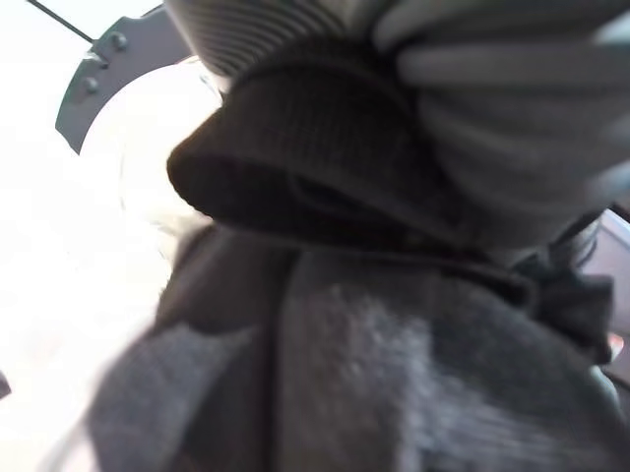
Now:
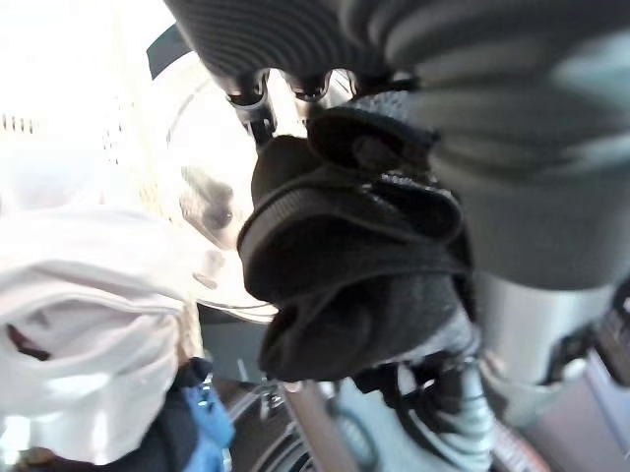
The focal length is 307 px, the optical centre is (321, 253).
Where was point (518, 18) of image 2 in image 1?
on the gripper
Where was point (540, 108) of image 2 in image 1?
on the gripper
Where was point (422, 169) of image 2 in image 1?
on the gripper
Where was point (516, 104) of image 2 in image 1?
on the gripper
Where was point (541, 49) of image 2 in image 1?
on the gripper
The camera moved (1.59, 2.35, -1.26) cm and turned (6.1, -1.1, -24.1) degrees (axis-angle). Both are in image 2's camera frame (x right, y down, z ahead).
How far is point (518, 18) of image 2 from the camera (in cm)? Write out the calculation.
In image 1: it moves with the camera, so can't triangulate
Depth ≈ 3.3 cm
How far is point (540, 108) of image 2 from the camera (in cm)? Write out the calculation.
In image 1: it moves with the camera, so can't triangulate
Depth ≈ 3.6 cm
